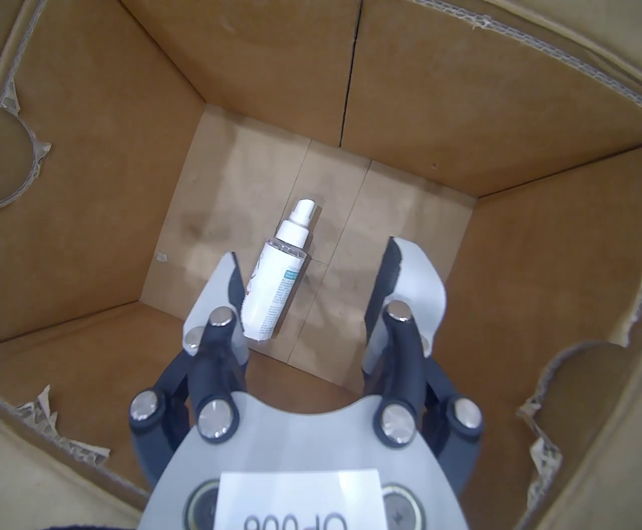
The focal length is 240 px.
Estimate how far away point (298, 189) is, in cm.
23.2
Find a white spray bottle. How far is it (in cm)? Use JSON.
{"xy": [276, 286], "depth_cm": 20.7}
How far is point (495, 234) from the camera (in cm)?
18.5
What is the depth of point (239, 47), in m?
0.14
